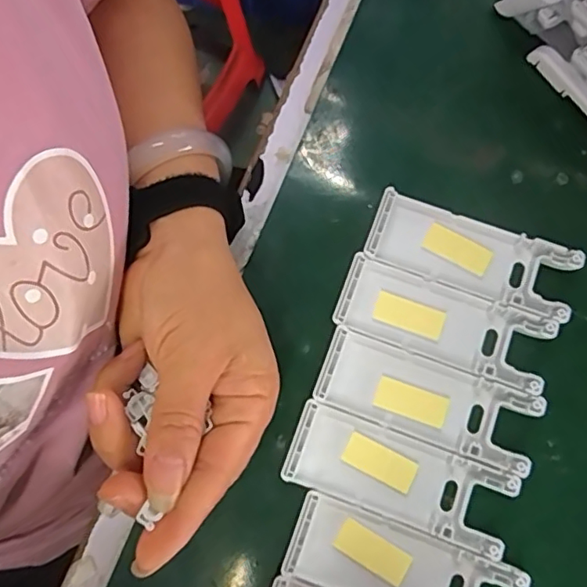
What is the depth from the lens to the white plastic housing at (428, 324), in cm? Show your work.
Edge pixels: (335, 308), (544, 384)
Actual size across the view ≈ 11.2 cm
Size in the image = √((544 - 335)² + (384 - 308)²) = 222 px
Focal length ≈ 560 px
Distance from the camera = focal length · actual size / size in the image = 560 · 11.2 / 222 = 28.3 cm
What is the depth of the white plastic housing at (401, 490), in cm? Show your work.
Edge pixels: (283, 464), (504, 548)
Actual size across the view ≈ 11.2 cm
Size in the image = √((504 - 283)² + (548 - 464)²) = 236 px
Distance from the camera = focal length · actual size / size in the image = 560 · 11.2 / 236 = 26.6 cm
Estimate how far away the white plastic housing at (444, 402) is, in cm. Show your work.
Edge pixels: (315, 385), (531, 462)
Actual size across the view ≈ 11.1 cm
Size in the image = √((531 - 315)² + (462 - 385)²) = 229 px
Distance from the camera = focal length · actual size / size in the image = 560 · 11.1 / 229 = 27.1 cm
